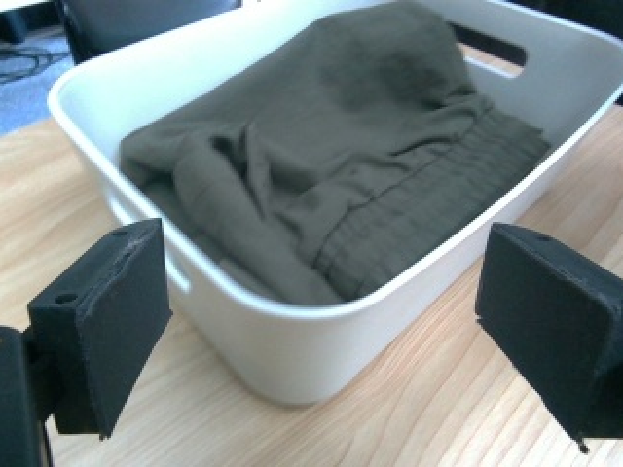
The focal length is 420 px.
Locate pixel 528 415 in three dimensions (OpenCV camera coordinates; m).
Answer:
(0.100, 0.084, 0.201)

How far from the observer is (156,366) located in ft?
0.673

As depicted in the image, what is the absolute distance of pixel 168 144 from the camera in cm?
22.9

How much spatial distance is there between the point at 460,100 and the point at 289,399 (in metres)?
0.228

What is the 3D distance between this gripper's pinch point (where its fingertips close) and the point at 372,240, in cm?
9.7

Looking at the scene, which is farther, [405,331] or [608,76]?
[608,76]

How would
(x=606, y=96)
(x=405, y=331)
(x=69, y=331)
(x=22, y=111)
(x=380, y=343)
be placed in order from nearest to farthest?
(x=69, y=331), (x=380, y=343), (x=405, y=331), (x=606, y=96), (x=22, y=111)

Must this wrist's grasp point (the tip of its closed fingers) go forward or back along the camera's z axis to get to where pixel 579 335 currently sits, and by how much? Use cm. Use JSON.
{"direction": "back", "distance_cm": 3.8}

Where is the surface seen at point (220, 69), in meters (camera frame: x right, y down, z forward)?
(-0.060, -0.108, 0.272)

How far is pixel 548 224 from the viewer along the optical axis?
11.26 inches

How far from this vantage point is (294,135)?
29.3 cm

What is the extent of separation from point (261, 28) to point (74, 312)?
0.266 meters

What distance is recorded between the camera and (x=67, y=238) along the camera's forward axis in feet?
0.845

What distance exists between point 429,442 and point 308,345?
0.308 ft

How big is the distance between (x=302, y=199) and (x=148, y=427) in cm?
13.3

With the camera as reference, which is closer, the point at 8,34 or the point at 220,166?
the point at 220,166

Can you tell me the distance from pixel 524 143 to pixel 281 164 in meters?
0.159

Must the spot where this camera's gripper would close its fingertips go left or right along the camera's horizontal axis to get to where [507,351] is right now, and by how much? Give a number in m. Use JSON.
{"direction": "right", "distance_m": 0.040}

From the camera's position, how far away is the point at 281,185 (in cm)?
24.2

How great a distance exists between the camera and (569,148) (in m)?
0.193

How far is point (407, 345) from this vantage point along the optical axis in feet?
0.728

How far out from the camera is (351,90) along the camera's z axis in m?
0.308

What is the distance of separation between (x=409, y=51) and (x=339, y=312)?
0.749ft

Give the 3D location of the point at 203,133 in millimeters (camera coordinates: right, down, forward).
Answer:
(-58, -53, 221)

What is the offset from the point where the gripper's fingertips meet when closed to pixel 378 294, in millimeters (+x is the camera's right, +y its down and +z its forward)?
(17, 12, 15)

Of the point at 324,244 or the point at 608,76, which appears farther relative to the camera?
the point at 608,76

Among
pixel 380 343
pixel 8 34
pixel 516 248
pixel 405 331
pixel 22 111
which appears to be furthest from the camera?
pixel 8 34
